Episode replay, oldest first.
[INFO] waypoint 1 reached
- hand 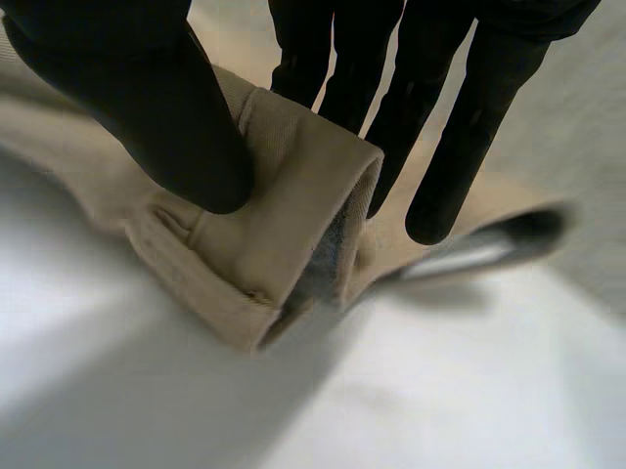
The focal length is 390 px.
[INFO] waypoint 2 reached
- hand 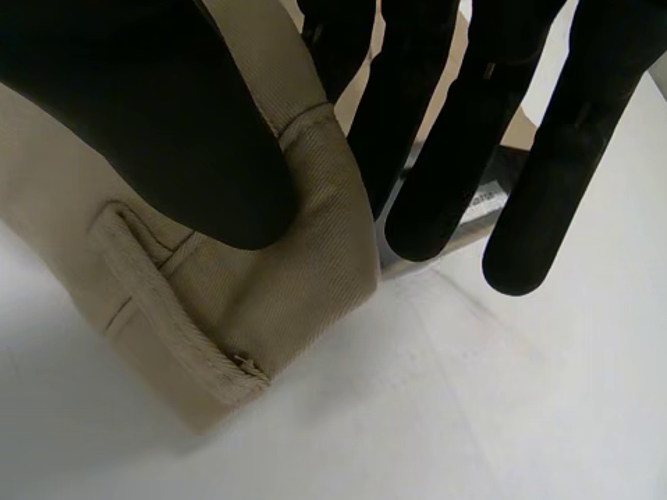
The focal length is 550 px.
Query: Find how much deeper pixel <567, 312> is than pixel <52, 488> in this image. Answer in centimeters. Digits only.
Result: 16.3
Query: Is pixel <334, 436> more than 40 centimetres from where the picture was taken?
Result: No
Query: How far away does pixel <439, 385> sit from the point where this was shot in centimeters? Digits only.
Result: 23.5
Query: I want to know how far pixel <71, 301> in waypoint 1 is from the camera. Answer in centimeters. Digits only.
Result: 15.7
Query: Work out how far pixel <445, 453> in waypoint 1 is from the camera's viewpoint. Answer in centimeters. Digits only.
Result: 19.0
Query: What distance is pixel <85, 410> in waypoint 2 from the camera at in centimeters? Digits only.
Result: 16.0
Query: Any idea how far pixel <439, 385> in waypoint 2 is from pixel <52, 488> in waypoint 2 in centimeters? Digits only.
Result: 15.1
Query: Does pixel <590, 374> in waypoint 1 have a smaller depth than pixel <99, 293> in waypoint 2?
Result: No
